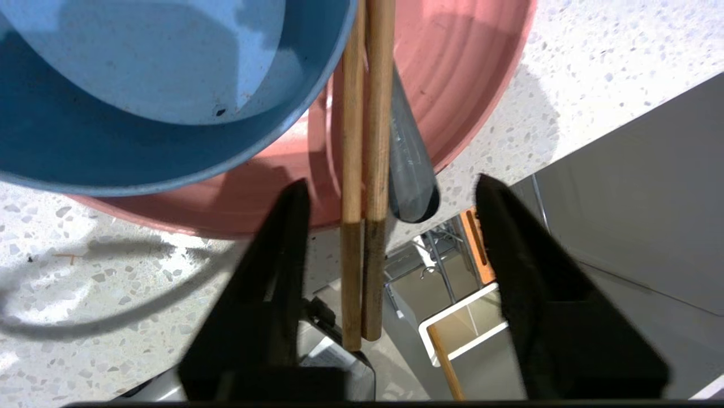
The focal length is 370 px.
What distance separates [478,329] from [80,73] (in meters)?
0.541

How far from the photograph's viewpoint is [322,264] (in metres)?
0.168

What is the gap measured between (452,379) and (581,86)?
0.430 meters

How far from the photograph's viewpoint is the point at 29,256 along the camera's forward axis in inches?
5.39

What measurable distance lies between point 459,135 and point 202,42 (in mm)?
98

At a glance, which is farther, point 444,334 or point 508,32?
point 444,334

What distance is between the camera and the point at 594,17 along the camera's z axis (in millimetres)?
183

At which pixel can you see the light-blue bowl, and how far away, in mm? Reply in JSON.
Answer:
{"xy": [141, 96], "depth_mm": 125}

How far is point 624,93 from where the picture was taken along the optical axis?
19.2 centimetres

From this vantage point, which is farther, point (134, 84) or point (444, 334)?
point (444, 334)

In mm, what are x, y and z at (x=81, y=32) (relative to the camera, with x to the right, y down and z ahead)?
(-88, -56, 116)

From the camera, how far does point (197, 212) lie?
12.3cm

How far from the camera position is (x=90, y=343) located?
0.482 feet

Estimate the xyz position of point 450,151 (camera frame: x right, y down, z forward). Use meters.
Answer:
(0.034, -0.022, 0.140)

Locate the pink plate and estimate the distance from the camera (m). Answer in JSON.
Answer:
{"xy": [469, 73], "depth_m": 0.149}

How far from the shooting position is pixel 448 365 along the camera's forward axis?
1.685 ft

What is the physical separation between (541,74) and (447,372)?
442mm

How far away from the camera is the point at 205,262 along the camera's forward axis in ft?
0.506

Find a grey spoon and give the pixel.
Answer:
(409,169)

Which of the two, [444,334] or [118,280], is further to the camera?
[444,334]
